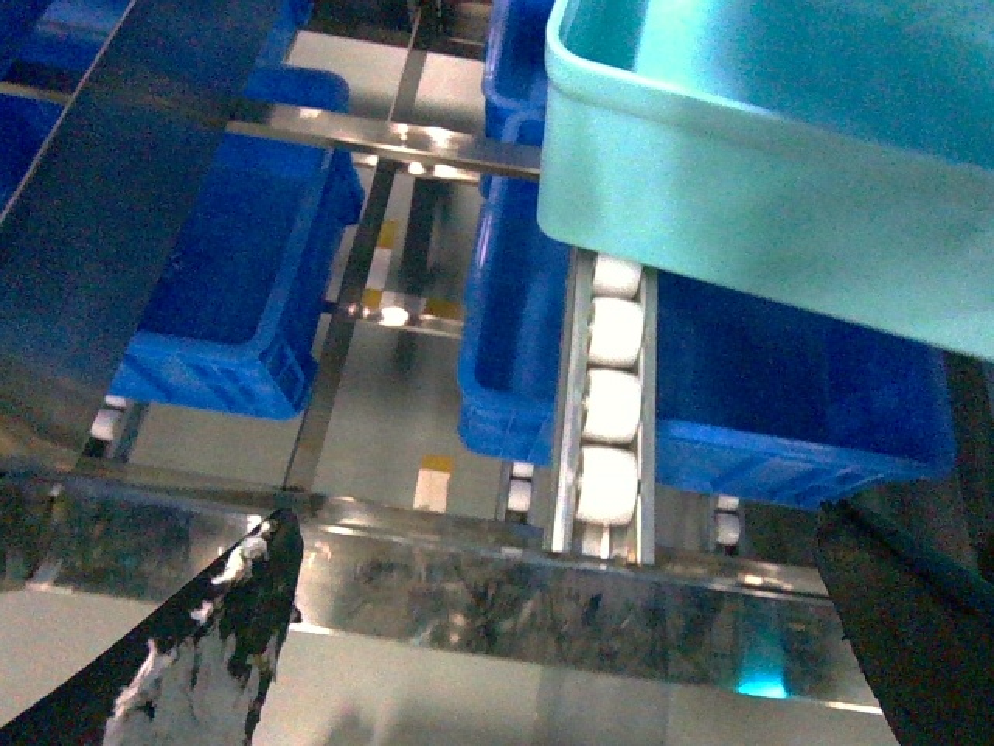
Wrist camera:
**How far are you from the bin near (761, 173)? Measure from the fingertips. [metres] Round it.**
0.17 m

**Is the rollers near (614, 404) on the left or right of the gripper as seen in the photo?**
right

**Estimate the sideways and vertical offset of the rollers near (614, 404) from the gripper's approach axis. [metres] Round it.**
0.04 m right, 0.07 m down

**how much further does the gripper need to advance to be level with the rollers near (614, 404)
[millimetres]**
149 mm

